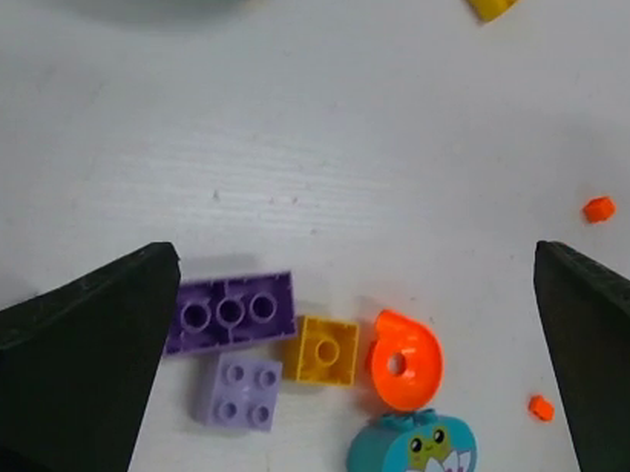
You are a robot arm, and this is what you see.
Seen from the camera, the purple brick at x=233, y=311 lies at a depth of 277 millimetres.
As far as I can tell, the lilac brick at x=239, y=391 is 269 millimetres from the camera.
The true width of the yellow brick at x=324, y=351 is 37 millimetres.
